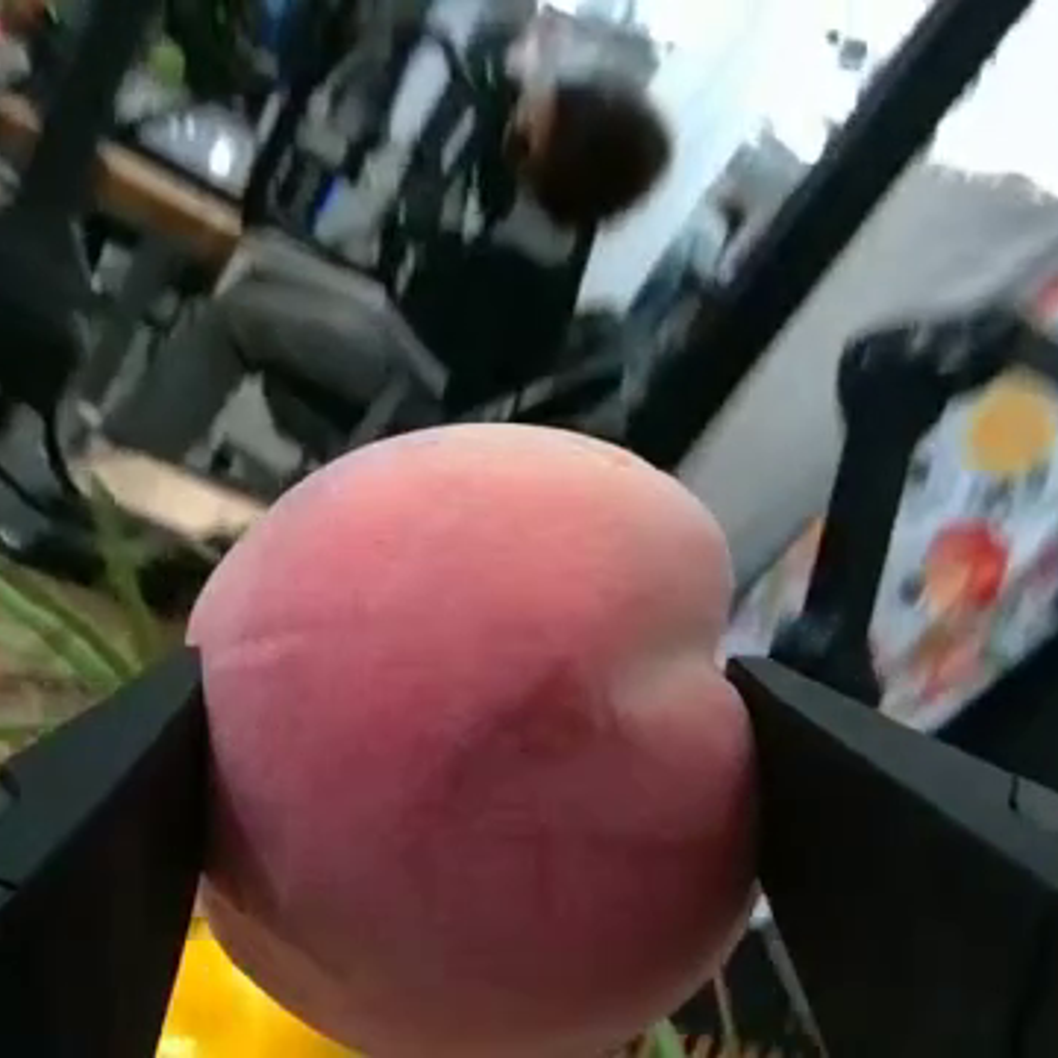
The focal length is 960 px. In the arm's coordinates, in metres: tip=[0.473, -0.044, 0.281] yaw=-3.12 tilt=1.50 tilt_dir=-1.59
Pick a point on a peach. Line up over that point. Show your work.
Peach: pixel (477, 894)
Going straight down, the gripper lands at: (491, 702)
Gap right in the picture ~ -0.003 m
Gap up in the picture ~ -0.029 m
Picture right, in the arm's axes = (cos(yaw), sin(yaw)) = (cos(-3.12), sin(-3.12)) = (-1.000, -0.022)
Picture up, in the arm's axes = (-sin(yaw), cos(yaw)) = (0.022, -1.000)
Move = gap right * picture right + gap up * picture up = -0.003 * (-1.000, -0.022) + (-0.029) * (0.022, -1.000) = (0.002, 0.029) m
Target = tip + move = (0.473, -0.044) + (0.002, 0.029) = (0.475, -0.015) m
Distance to move = sqrt(0.002**2 + 0.029**2) = 0.029 m
Lined up already (within 0.02 m)? 0.029 >= 0.02, so no
